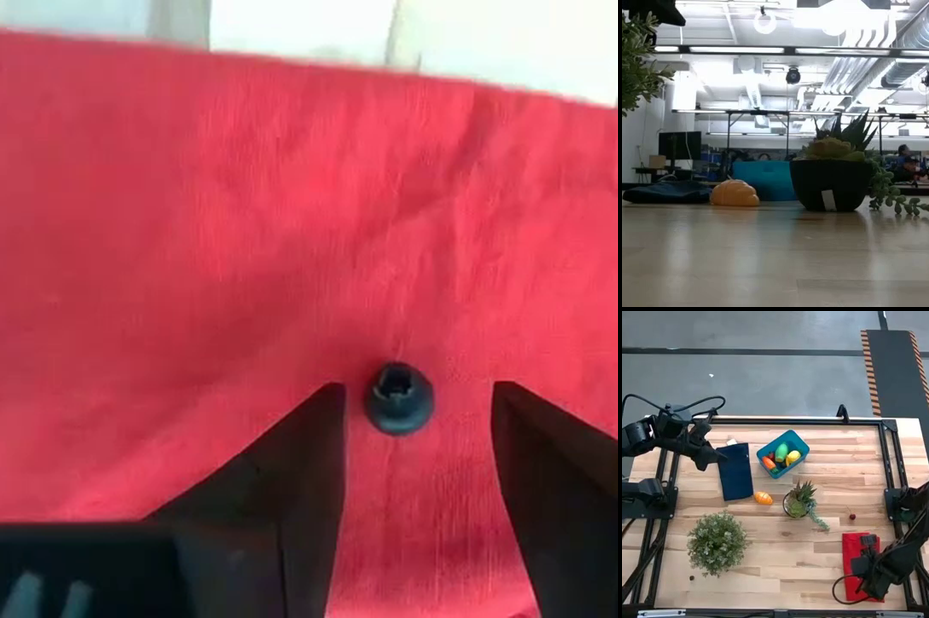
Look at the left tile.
<question>What about the red cloth @ [72, 241], within 4.3 cm of the jaw tips? (yes/no)</question>
<answer>No</answer>
<question>How long is a straight line from the fingertips to the small dark knob @ [397, 397] in cm? Just the number.</question>
<answer>0.7</answer>
